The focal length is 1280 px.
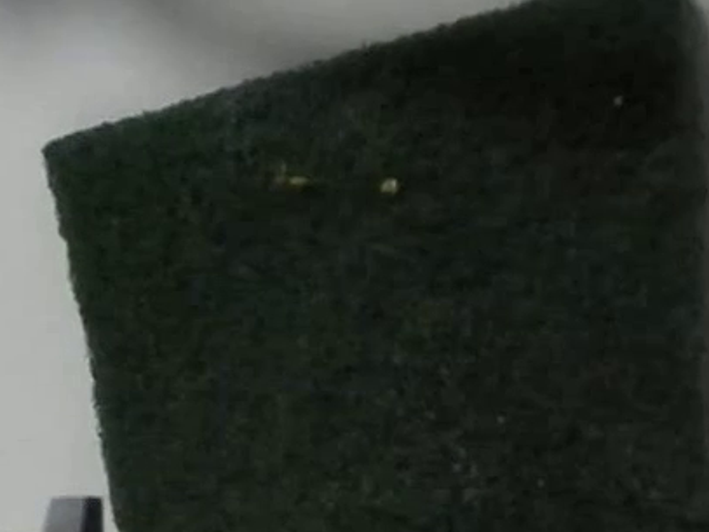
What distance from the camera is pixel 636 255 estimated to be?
189mm

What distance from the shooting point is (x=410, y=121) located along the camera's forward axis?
206mm

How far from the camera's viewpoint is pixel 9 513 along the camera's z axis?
11.32 inches

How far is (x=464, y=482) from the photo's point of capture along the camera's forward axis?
0.678 ft

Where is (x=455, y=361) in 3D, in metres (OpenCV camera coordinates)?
(0.016, 0.015, 0.204)

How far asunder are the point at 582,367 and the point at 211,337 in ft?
0.235

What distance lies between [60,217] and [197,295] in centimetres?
3.6

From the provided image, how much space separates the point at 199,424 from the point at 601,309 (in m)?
0.083

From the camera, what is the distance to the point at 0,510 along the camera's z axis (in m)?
0.290

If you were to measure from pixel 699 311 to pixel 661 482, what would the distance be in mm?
25

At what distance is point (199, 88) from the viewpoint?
0.236m

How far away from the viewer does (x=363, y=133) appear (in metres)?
0.211

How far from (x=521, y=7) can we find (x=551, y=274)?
0.039 m

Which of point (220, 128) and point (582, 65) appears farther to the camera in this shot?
point (220, 128)

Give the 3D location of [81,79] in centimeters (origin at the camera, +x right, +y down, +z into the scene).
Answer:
(-5.4, -3.6, 24.9)

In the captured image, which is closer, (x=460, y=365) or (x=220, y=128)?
(x=460, y=365)

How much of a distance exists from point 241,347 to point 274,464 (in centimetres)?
2.2

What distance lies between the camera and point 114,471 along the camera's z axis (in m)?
0.250

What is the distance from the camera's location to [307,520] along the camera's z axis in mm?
227

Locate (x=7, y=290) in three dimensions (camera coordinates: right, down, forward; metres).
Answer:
(-0.076, 0.005, 0.272)
